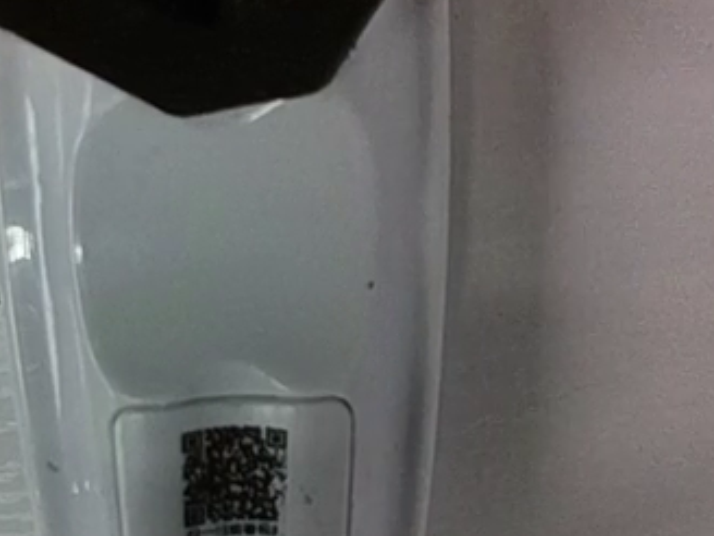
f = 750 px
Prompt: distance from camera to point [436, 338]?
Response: 9.5 cm.

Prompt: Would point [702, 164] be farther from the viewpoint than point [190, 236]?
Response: Yes.

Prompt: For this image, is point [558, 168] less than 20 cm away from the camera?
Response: Yes.

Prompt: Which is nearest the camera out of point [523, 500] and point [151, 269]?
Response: Point [151, 269].

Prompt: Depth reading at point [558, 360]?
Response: 10.3 cm.

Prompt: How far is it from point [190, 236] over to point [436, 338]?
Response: 3.9 cm.

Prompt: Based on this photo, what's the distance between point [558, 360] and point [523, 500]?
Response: 2.2 cm.

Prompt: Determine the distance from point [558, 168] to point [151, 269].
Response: 5.6 cm.

